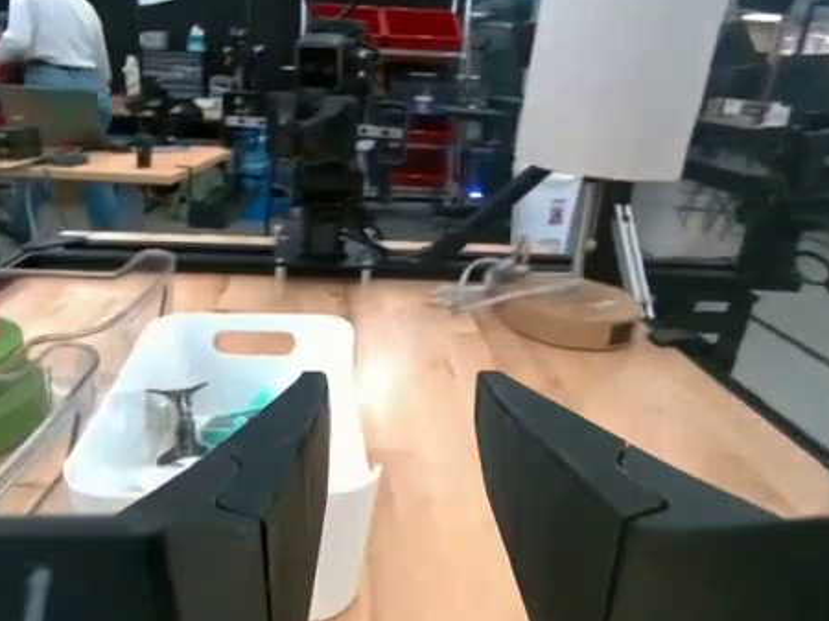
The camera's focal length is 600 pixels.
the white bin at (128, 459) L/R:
Left.
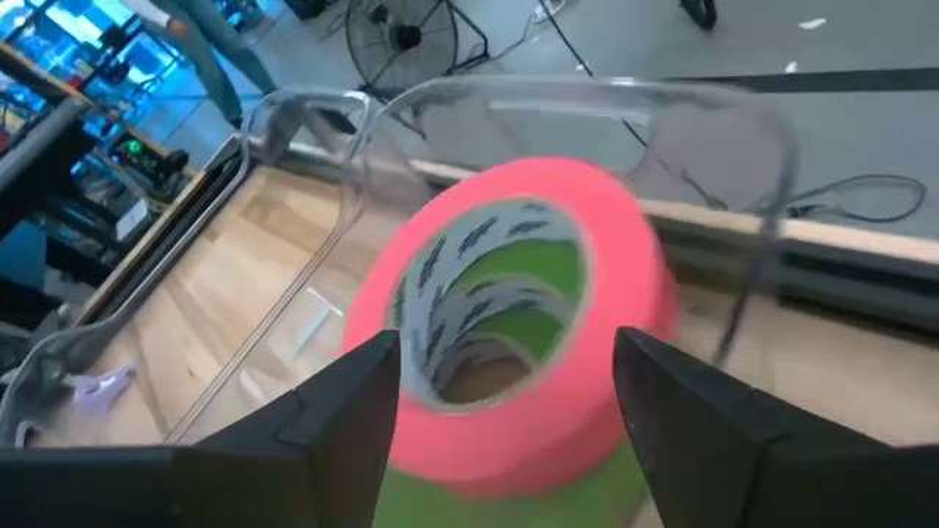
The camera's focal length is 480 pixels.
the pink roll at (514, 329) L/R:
Right.
